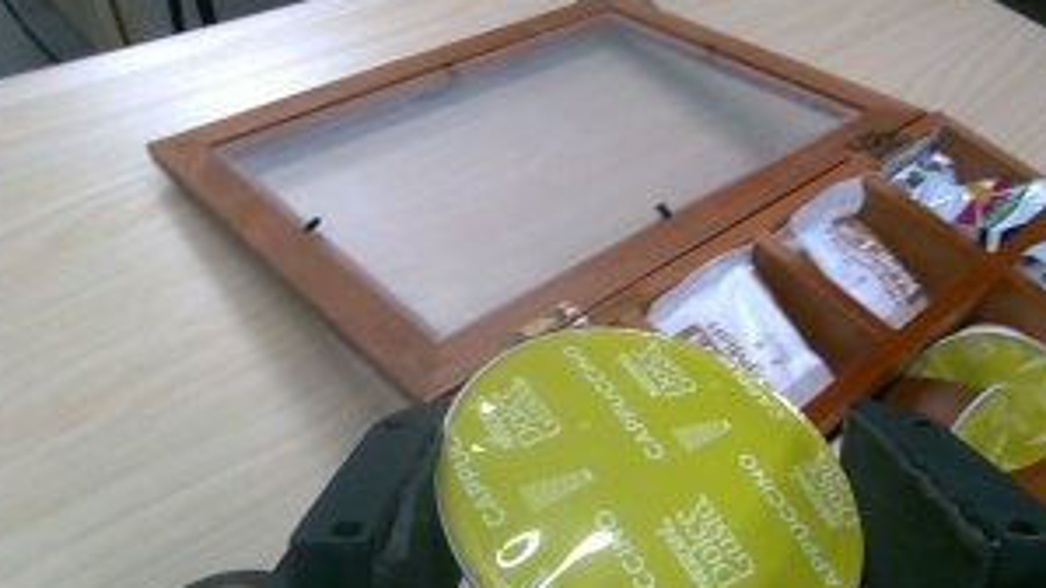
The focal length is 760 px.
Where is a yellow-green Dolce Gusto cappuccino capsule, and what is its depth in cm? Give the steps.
Location: (645, 505)
Edge pixels: (442, 514), (855, 514)
Span in pixels = 855 − 442 = 413 px
Physical span ≈ 5.0 cm
Depth = focal length × physical span / span in pixels = 760 × 5.0 / 413 = 9.2 cm
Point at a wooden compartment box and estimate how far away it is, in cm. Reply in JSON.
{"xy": [432, 288], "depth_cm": 28.6}
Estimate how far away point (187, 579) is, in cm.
21.6
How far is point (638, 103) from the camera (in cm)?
37.9
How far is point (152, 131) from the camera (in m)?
0.324
